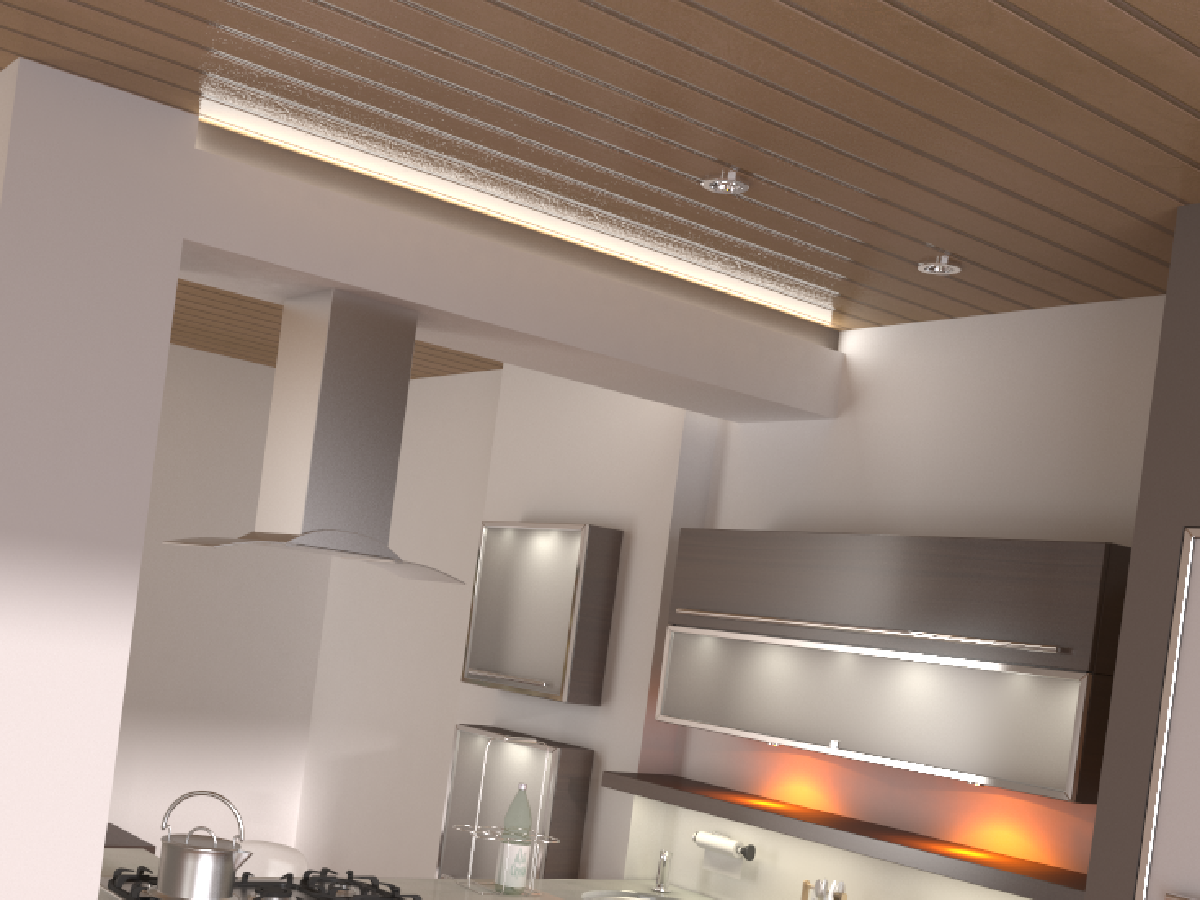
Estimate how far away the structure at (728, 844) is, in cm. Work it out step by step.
Edge pixels: (692, 835), (755, 853)
Actual size ~ 20.4 cm
Apparent size = sqrt((755 - 692)**2 + (853 - 835)**2) = 66 px
Focal length ~ 1450 px
Depth = focal length * actual size / apparent size = 1450 * 20.4 / 66 = 448.2 cm
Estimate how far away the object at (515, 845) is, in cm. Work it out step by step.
Edge pixels: (521, 783), (510, 893)
Actual size ~ 32.4 cm
Apparent size = sqrt((521 - 510)**2 + (893 - 783)**2) = 111 px
Depth = focal length * actual size / apparent size = 1450 * 32.4 / 111 = 423.2 cm
